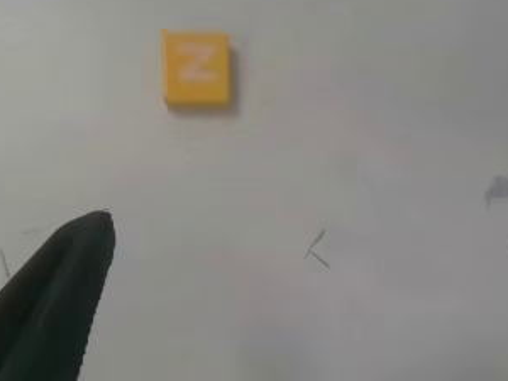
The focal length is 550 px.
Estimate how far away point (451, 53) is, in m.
0.276
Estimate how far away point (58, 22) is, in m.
0.250
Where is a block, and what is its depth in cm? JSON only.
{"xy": [195, 49], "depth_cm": 24.3}
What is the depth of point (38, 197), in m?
0.253
